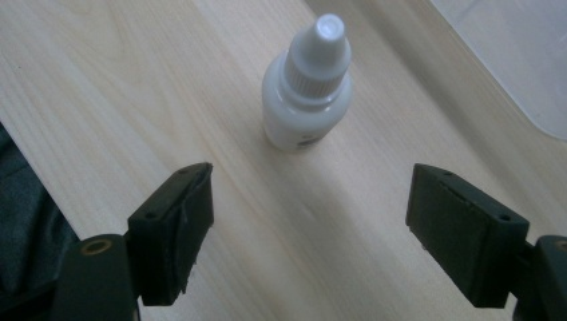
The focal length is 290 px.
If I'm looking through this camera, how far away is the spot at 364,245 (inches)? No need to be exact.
6 in.
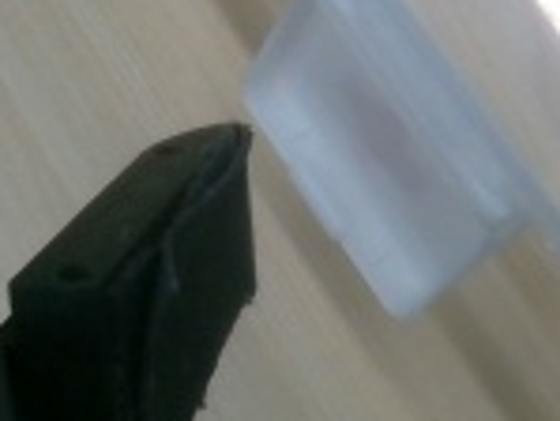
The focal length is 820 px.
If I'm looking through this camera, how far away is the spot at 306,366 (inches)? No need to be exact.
10 in.
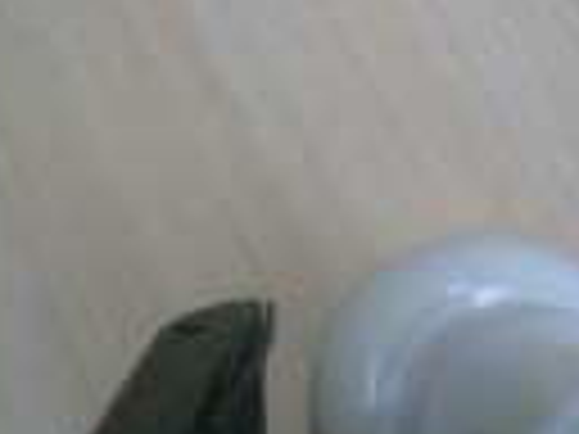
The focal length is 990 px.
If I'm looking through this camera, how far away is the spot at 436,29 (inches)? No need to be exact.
5 in.
